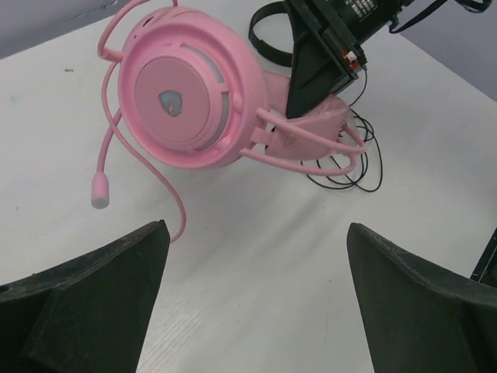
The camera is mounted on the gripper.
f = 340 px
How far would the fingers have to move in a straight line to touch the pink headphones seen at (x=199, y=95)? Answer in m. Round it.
0.09 m
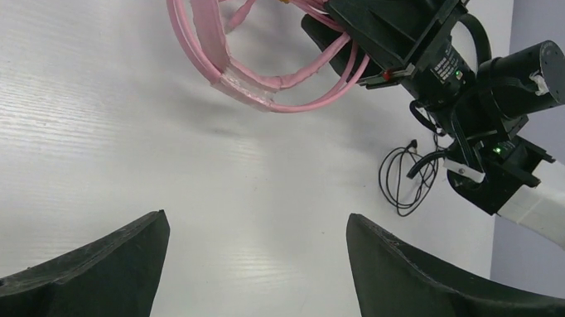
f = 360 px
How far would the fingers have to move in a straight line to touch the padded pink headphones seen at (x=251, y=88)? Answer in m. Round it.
0.16 m
